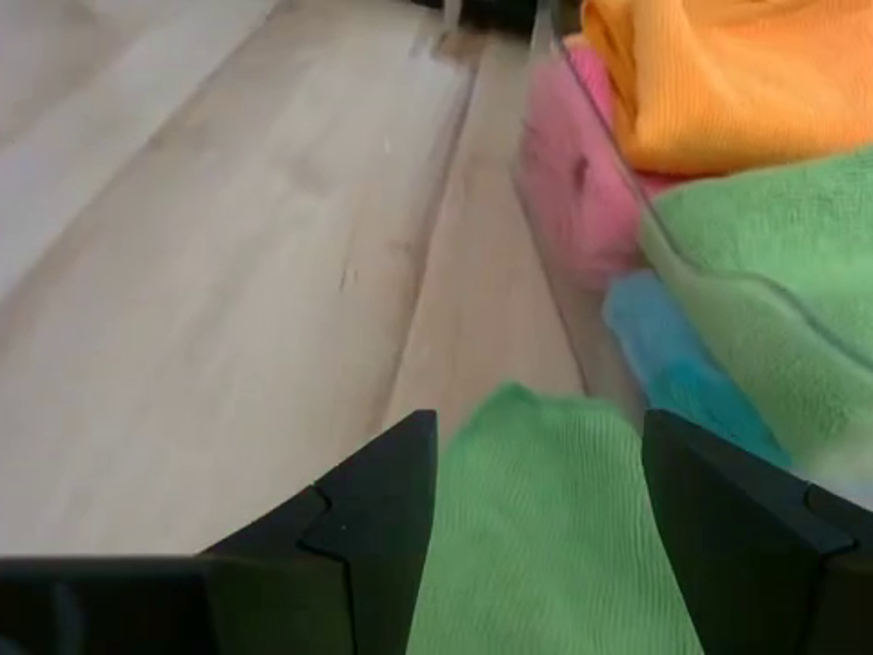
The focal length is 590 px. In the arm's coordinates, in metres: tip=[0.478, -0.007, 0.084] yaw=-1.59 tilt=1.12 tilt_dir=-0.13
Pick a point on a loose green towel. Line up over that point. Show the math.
Loose green towel: at (551, 528)
Going straight down, the gripper lands at: (470, 573)
Error right in the image ≈ 0.026 m
Error up in the image ≈ 0.017 m
Image right, in the arm's axes = (cos(yaw), sin(yaw)) = (cos(-1.59), sin(-1.59)) = (-0.019, -1.000)
Image up, in the arm's axes = (-sin(yaw), cos(yaw)) = (1.000, -0.019)
Move = error right * image right + error up * image up = 0.026 * (-0.019, -1.000) + 0.017 * (1.000, -0.019) = (0.017, -0.026) m
New position = tip + move = (0.478, -0.007) + (0.017, -0.026) = (0.495, -0.033) m
Distance to move = sqrt(0.017^2 + (-0.026)^2) = 0.031 m
Already lined up (within 0.02 m)? 0.031 >= 0.02, so no
